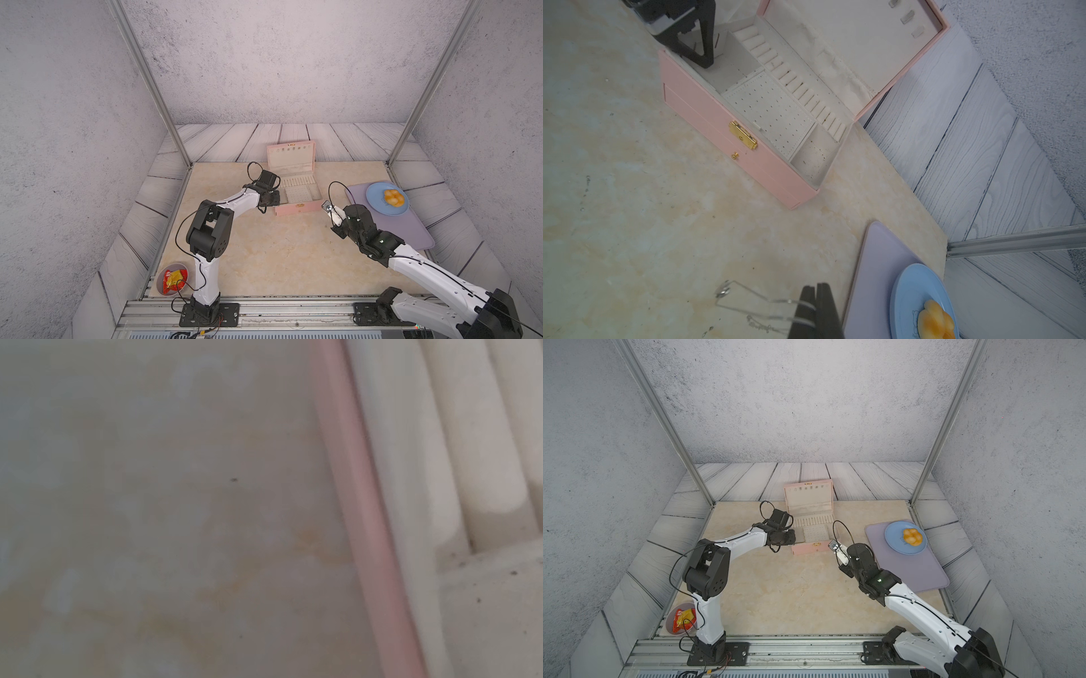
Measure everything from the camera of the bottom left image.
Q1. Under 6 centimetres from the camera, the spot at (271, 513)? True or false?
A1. false

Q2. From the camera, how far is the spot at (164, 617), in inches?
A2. 5.9 inches.

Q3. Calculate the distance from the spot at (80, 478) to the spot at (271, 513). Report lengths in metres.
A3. ~0.055 metres

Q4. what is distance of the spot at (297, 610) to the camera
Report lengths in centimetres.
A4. Somewhere near 14.3 centimetres.

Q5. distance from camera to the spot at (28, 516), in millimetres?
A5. Roughly 161 millimetres.

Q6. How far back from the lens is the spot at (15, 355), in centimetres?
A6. Around 17.0 centimetres.

